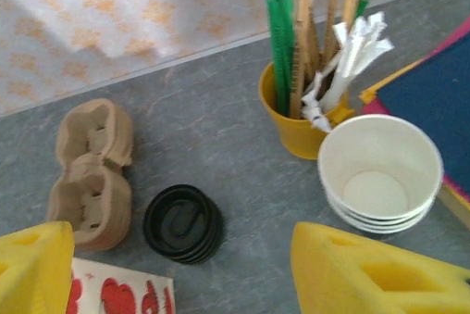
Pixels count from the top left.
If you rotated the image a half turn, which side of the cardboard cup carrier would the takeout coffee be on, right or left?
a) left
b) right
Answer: a) left
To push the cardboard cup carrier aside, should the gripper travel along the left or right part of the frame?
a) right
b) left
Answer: b) left
